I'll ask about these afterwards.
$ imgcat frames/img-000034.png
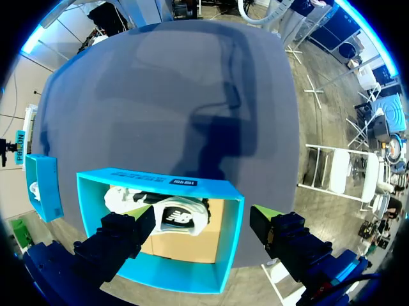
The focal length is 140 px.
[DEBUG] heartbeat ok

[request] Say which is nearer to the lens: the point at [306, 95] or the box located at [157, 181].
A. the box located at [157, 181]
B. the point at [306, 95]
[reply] A.
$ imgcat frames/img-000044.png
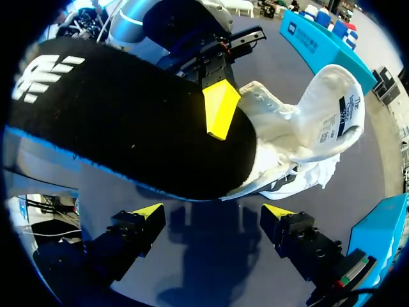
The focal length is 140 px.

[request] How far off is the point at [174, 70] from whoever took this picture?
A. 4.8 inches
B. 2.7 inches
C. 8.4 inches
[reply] A.
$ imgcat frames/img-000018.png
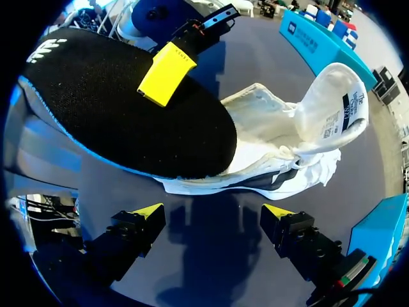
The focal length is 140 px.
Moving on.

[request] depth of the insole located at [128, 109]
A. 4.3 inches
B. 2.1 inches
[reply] B.
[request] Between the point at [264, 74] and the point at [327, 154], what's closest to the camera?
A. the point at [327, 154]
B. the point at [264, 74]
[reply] A.
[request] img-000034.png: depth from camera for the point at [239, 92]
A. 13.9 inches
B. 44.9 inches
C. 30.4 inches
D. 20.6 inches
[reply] A.
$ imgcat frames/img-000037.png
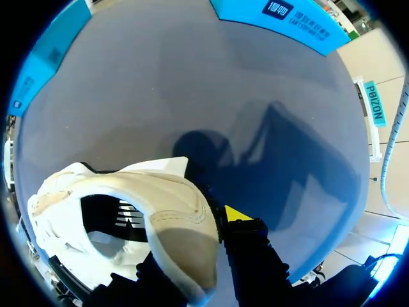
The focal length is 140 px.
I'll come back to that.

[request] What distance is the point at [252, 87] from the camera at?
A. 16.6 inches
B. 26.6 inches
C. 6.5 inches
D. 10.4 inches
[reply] C.
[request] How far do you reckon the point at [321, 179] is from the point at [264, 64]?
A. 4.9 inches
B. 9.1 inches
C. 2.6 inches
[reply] B.
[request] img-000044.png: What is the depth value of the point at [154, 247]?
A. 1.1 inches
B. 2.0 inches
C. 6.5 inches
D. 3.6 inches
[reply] C.
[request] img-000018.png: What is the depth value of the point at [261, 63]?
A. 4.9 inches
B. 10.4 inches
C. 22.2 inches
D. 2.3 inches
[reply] B.
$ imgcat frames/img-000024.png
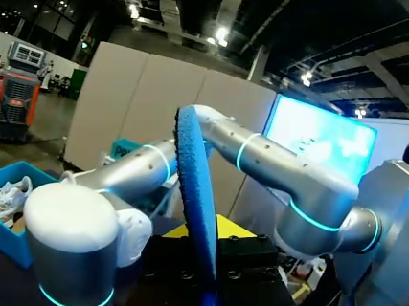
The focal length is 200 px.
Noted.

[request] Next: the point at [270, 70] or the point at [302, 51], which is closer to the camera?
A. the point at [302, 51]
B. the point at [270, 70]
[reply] A.
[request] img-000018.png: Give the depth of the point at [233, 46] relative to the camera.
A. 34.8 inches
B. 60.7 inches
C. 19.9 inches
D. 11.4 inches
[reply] D.
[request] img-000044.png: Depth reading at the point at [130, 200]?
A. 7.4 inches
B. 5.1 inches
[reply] A.
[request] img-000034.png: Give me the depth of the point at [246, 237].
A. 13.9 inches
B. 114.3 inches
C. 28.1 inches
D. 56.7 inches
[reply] A.
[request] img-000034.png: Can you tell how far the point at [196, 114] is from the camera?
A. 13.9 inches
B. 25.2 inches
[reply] A.
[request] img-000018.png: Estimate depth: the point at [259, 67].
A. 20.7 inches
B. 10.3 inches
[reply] B.
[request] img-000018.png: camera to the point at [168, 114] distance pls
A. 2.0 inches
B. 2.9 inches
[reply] B.
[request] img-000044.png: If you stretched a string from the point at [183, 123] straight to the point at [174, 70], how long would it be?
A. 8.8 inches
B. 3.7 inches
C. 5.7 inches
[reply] B.
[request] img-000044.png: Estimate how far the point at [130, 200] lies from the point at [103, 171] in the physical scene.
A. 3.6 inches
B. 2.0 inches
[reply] A.
